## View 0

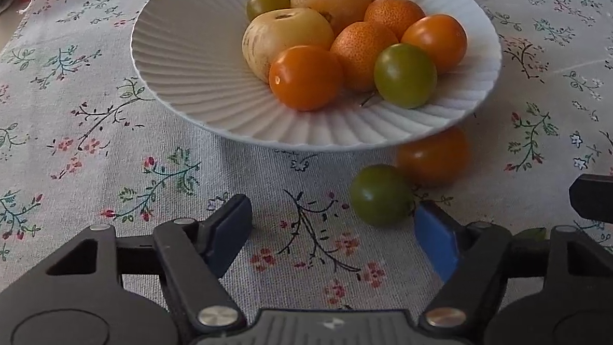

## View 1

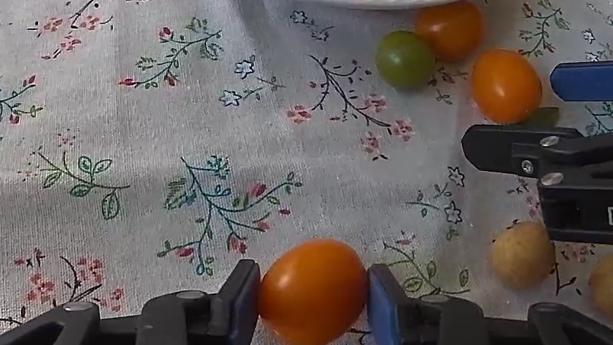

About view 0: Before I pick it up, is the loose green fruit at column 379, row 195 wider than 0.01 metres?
yes
